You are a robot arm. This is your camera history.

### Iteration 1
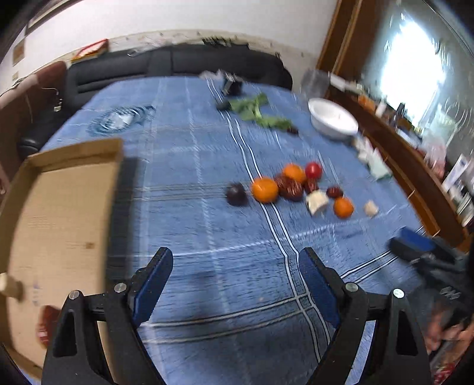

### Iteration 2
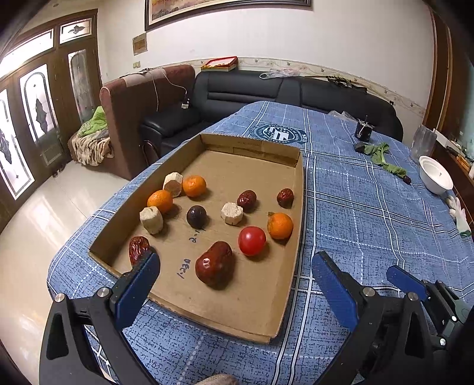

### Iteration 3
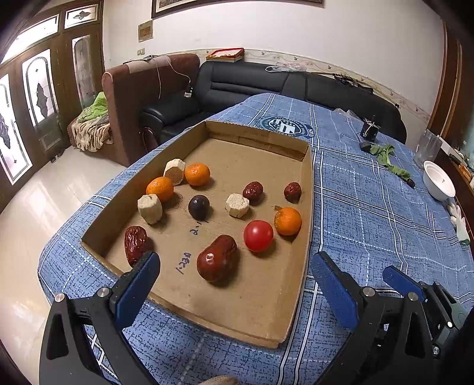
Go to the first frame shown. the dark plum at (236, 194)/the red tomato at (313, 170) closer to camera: The dark plum.
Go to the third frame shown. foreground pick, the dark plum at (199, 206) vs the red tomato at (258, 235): The red tomato.
